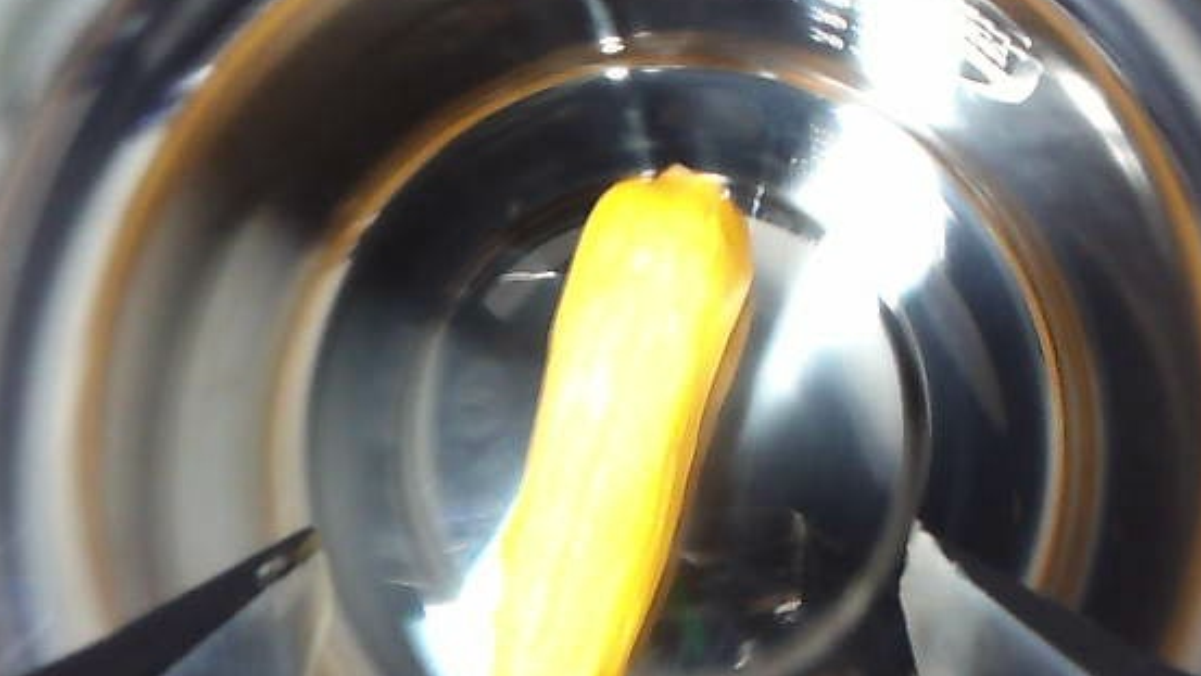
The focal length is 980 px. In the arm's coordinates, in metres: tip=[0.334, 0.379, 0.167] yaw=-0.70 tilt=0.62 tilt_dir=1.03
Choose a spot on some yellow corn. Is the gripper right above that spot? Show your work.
Yellow corn: pixel (611, 466)
Going straight down, the gripper lands at: (650, 569)
Offset right in the picture ~ -0.007 m
Offset up in the picture ~ 0.020 m
Picture right, in the arm's axes = (cos(yaw), sin(yaw)) = (cos(-0.70), sin(-0.70)) = (0.765, -0.644)
Picture up, in the arm's axes = (-sin(yaw), cos(yaw)) = (0.644, 0.765)
Move = offset right * picture right + offset up * picture up = -0.007 * (0.765, -0.644) + 0.020 * (0.644, 0.765) = (0.008, 0.020) m
New position = tip + move = (0.334, 0.379) + (0.008, 0.020) = (0.342, 0.399) m
Distance to move = sqrt(0.008**2 + 0.020**2) = 0.022 m
Lined up (within 0.02 m)? 0.022 >= 0.02, so no
